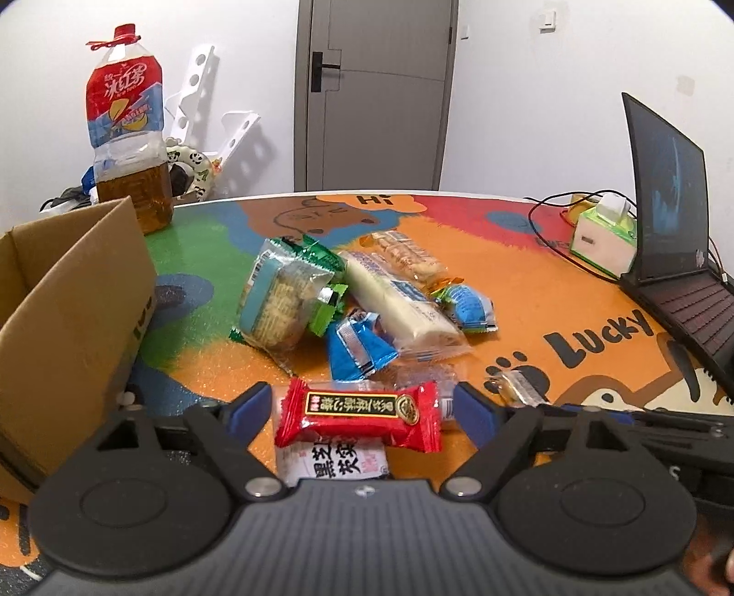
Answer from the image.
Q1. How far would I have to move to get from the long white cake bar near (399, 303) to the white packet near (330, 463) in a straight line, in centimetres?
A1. I'd say 12.5 centimetres.

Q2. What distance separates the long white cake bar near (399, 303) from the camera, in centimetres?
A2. The long white cake bar near (399, 303) sits about 22.9 centimetres away.

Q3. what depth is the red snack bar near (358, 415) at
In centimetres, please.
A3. About 13.3 centimetres from the camera.

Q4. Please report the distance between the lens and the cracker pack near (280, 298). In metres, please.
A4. 0.196 metres, roughly.

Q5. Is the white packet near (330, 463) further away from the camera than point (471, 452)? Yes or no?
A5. No

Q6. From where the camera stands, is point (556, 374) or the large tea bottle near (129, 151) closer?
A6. That would be point (556, 374).

